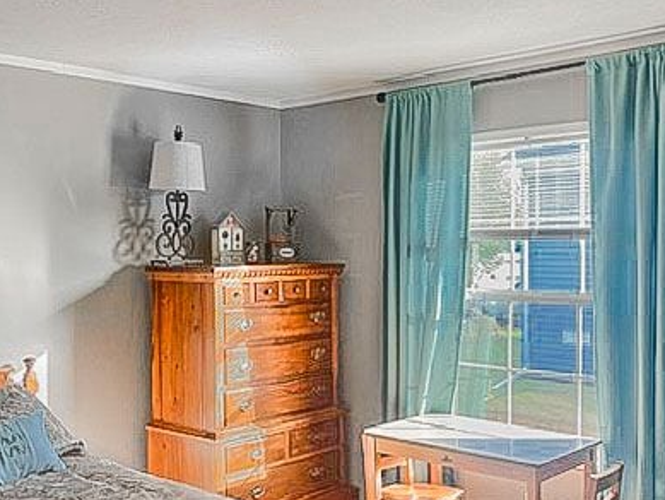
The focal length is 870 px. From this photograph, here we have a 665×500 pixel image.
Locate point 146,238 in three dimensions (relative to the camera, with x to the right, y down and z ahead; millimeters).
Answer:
(-1043, -62, 4838)

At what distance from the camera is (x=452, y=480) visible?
470cm

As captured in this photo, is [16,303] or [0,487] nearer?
[0,487]

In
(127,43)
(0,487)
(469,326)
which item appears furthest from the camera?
(469,326)

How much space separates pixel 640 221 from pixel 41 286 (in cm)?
286

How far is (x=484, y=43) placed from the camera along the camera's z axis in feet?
13.5

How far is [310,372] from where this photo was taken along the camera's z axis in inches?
196

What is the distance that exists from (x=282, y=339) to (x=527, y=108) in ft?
5.81

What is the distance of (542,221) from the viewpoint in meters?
4.40

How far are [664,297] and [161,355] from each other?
101 inches

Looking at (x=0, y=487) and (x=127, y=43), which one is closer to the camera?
(x=0, y=487)

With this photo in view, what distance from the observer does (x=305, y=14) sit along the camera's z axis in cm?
353

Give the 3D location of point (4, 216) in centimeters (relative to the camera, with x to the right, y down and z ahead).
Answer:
(-160, -16, 419)

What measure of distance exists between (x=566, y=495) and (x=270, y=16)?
2637 mm

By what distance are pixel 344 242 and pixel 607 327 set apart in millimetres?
1801

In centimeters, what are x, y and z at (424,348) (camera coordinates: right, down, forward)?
(50, 53, 469)

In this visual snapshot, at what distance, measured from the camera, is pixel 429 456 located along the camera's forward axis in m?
3.95

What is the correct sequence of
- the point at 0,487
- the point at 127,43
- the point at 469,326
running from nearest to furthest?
the point at 0,487 → the point at 127,43 → the point at 469,326

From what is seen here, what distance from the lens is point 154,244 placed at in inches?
192

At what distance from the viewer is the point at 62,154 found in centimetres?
443

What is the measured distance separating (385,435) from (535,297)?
104 centimetres

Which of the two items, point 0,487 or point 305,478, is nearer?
point 0,487

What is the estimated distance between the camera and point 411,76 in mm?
4838
